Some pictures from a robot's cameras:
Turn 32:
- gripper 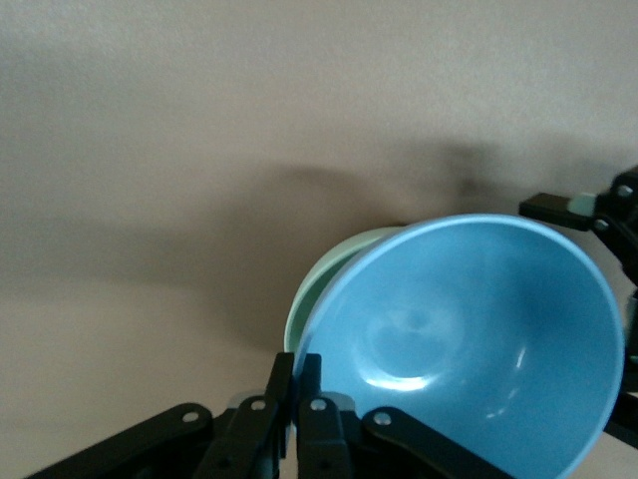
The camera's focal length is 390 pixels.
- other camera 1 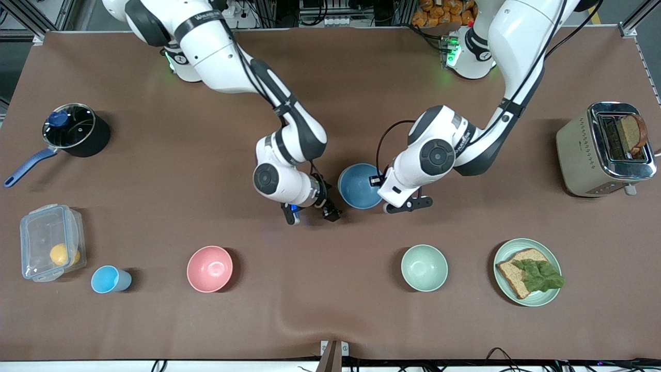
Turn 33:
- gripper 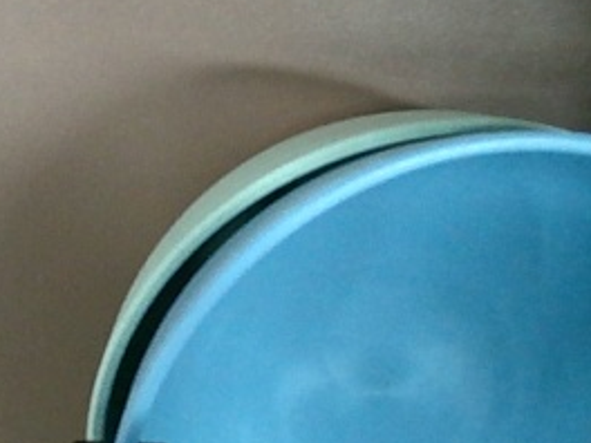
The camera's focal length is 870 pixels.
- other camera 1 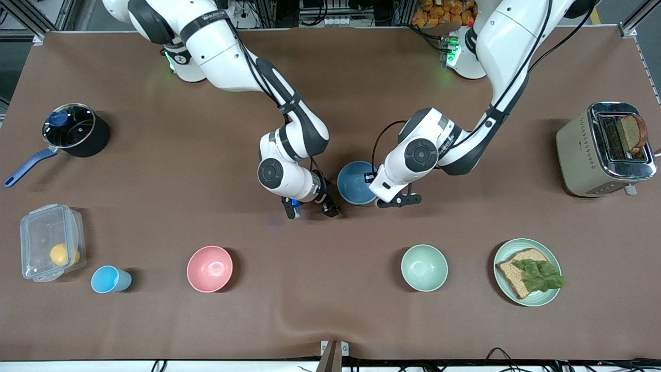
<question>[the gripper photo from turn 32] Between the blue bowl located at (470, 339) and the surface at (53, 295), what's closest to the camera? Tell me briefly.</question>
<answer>The blue bowl located at (470, 339) is nearer.</answer>
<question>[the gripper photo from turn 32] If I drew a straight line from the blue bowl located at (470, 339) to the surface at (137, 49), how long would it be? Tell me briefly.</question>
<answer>About 23.0 cm.</answer>
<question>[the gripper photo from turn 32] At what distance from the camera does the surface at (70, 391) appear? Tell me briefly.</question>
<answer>That's 28.0 cm.</answer>
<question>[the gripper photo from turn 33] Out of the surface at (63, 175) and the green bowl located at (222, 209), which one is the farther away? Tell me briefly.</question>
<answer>The surface at (63, 175), by depth.</answer>
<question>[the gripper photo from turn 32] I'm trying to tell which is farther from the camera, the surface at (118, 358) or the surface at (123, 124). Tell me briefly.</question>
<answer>The surface at (118, 358) is farther.</answer>
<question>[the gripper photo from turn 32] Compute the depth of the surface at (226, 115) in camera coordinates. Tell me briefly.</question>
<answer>22.2 cm from the camera.</answer>
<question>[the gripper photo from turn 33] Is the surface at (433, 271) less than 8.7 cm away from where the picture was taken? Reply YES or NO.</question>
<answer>NO.</answer>
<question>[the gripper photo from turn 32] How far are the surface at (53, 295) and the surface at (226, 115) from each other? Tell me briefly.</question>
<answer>Around 16.6 cm.</answer>
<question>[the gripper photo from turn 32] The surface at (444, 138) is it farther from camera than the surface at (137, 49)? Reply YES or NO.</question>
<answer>YES.</answer>
